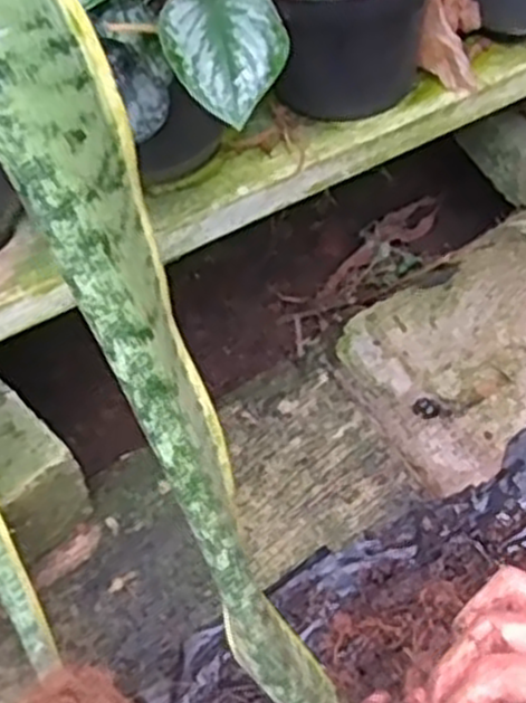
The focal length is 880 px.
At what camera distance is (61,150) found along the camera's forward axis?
205mm

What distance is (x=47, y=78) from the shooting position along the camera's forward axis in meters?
0.20

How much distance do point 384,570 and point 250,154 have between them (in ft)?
1.16

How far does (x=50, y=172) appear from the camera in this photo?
0.20 m

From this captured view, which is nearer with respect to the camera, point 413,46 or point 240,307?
point 413,46

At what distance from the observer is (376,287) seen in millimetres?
988

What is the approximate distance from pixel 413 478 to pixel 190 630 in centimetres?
21.0

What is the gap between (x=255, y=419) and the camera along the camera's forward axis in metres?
0.76

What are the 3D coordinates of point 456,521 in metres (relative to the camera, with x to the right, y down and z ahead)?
(0.153, 0.134, 0.679)

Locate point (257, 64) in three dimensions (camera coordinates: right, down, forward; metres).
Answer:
(-0.001, -0.155, 0.487)

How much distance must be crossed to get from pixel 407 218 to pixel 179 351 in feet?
2.64

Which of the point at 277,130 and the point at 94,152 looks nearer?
the point at 94,152

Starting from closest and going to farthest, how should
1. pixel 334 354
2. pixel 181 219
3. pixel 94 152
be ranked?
1. pixel 94 152
2. pixel 181 219
3. pixel 334 354

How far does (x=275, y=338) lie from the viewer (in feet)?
3.18

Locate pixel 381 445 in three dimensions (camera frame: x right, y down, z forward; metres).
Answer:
(0.101, 0.079, 0.736)

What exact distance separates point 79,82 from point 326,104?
57.4cm

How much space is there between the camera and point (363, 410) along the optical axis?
761mm

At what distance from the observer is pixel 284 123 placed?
0.76 meters

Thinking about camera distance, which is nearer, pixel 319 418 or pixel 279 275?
pixel 319 418

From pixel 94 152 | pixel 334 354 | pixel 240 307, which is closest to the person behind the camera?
pixel 94 152

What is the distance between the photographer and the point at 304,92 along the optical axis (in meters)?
0.74

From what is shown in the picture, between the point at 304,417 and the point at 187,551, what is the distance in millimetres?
150

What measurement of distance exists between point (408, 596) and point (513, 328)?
289mm
